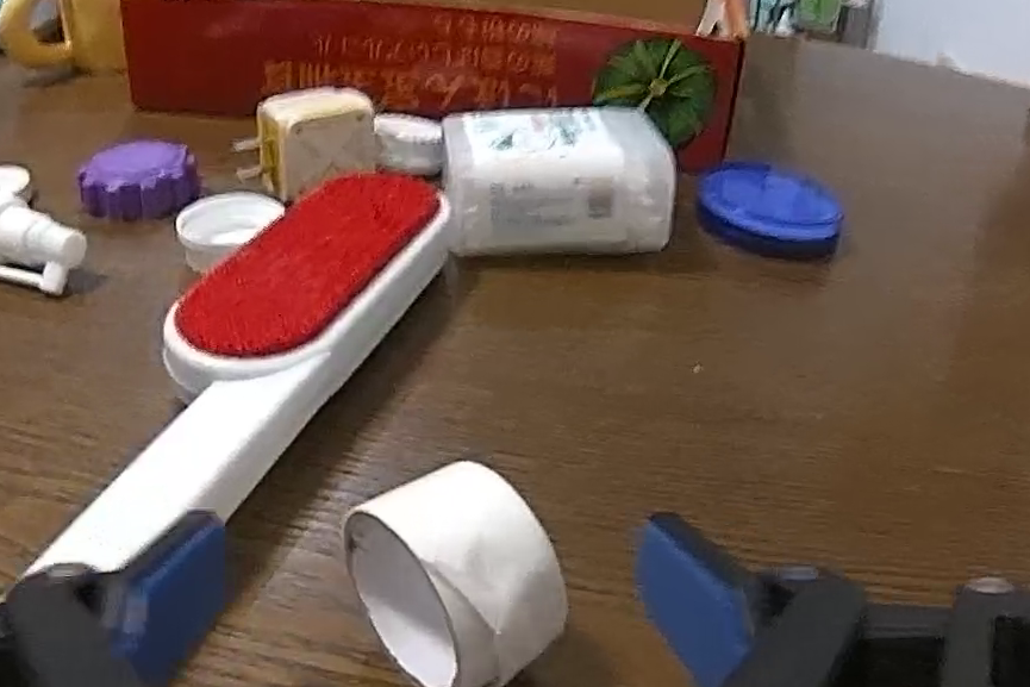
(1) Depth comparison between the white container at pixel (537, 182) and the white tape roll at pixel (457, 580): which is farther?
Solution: The white container
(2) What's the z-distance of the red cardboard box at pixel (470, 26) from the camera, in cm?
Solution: 40.0 cm
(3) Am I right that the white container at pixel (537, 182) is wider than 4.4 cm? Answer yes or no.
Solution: Yes
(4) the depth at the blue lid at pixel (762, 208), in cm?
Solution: 34.8 cm
